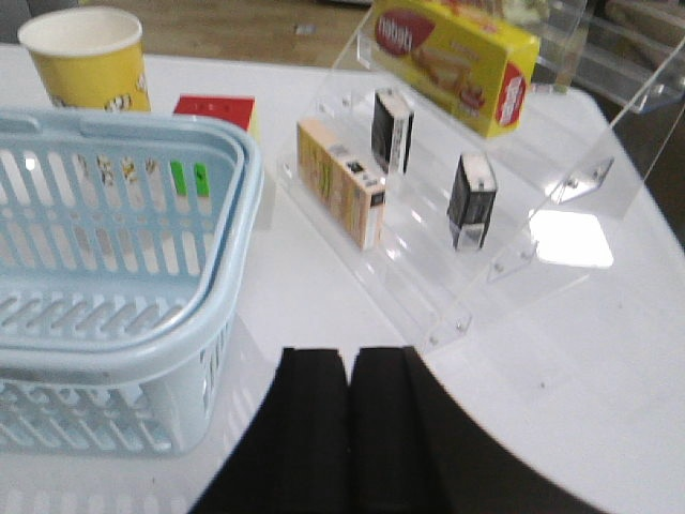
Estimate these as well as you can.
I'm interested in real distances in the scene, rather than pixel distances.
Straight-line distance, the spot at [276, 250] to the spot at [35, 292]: 0.233 m.
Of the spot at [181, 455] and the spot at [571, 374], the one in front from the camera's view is the spot at [181, 455].
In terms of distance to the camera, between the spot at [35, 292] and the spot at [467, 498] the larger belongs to the spot at [35, 292].
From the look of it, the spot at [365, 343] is 0.491 m from the camera.
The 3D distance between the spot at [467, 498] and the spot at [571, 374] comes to 0.458 m.
